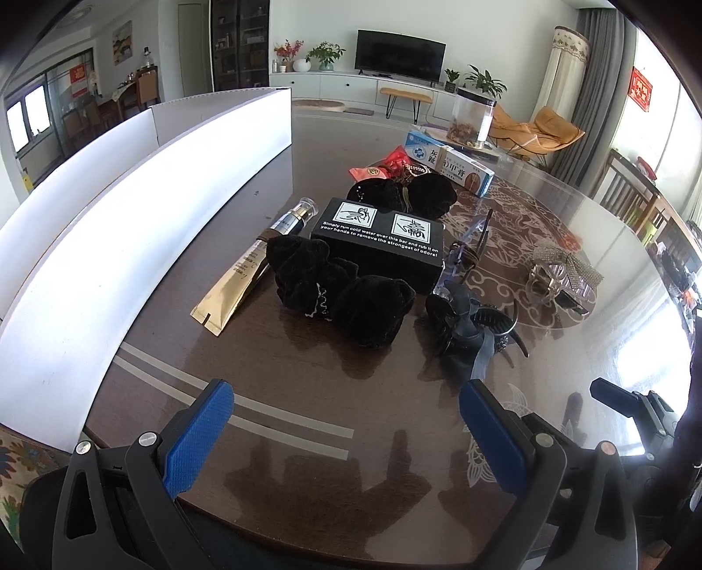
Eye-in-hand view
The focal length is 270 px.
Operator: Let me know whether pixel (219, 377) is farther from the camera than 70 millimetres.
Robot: yes
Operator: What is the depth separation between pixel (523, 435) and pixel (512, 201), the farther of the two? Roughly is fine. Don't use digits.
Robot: two hundred seventy-two millimetres
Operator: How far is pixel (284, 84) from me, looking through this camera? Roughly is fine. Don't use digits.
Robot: two thousand one hundred forty-eight millimetres
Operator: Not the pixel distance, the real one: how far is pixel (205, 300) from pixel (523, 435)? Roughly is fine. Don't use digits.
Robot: two hundred six millimetres
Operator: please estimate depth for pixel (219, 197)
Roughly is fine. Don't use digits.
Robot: two hundred fifty-one millimetres
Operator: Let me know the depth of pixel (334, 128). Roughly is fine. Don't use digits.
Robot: four hundred forty-two millimetres
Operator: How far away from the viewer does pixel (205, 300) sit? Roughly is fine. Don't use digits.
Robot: one hundred eighty-six millimetres
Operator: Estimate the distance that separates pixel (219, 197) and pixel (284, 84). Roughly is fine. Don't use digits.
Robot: three thousand two millimetres
